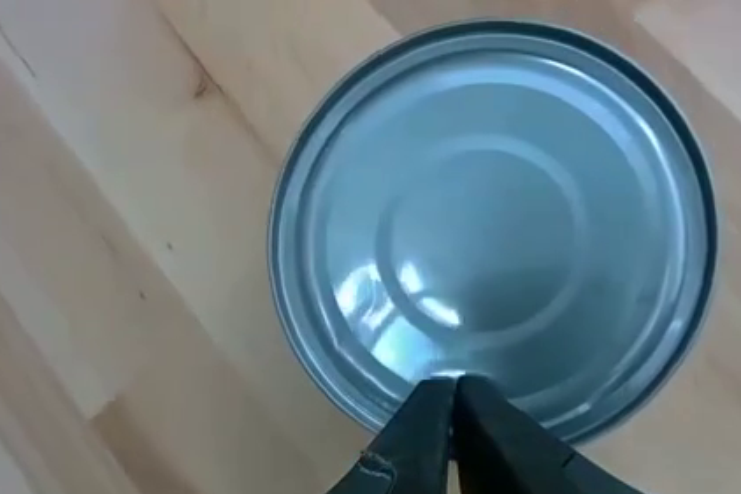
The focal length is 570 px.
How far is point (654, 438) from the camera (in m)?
0.14
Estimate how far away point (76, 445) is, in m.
0.16
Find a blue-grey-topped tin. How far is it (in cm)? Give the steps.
Position in the image: (492, 229)
Endpoints: (273, 215), (715, 242)
Span in the image = sqrt((715 - 273)^2 + (242 - 215)^2) = 443 px
True span: about 9.5 cm
Distance from the camera = focal length * true span / span in the image = 570 * 9.5 / 443 = 12.2 cm
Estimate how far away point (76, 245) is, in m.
0.16
